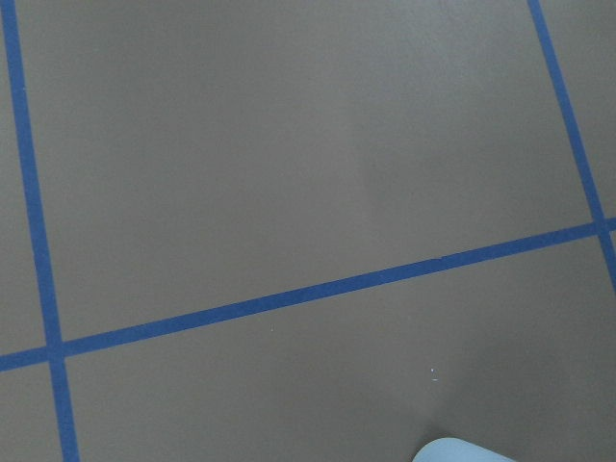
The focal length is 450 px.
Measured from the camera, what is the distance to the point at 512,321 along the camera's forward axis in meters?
0.33

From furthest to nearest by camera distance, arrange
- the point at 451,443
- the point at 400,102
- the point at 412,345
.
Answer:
the point at 400,102 → the point at 412,345 → the point at 451,443

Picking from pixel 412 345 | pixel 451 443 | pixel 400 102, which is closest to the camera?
pixel 451 443

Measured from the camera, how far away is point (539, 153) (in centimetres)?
34.8

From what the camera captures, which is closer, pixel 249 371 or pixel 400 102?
pixel 249 371

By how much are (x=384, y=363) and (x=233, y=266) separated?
127 mm

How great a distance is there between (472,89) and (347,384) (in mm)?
244

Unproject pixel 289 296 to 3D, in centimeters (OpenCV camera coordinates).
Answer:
(-1.3, 4.5, 31.7)

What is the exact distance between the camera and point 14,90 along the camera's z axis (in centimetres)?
31.9

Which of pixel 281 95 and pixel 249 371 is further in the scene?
pixel 281 95

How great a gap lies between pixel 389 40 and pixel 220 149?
15.7 cm

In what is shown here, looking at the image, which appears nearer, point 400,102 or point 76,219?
point 76,219

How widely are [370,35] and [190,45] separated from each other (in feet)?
0.45

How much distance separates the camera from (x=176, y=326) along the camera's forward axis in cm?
30.7

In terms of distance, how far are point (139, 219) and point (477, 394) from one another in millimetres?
271

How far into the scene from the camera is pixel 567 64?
0.36 m

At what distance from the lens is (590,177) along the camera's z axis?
0.35 meters

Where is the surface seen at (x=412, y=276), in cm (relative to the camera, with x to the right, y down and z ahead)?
(7.6, 3.2, 32.7)

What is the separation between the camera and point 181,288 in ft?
1.02

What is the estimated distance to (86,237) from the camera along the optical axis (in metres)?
0.31

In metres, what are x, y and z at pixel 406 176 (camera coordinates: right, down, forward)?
(0.074, -0.042, 0.336)

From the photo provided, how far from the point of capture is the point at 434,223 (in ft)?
1.09

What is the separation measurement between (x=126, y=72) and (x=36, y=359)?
8.26 inches
